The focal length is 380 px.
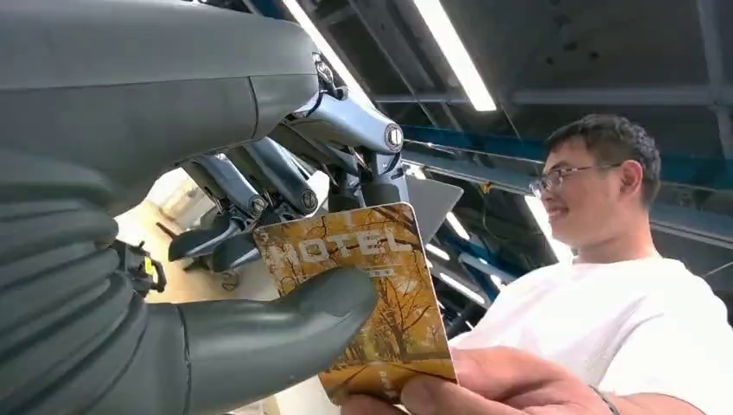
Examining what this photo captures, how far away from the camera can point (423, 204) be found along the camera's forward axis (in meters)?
0.546

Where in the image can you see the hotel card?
(402,303)
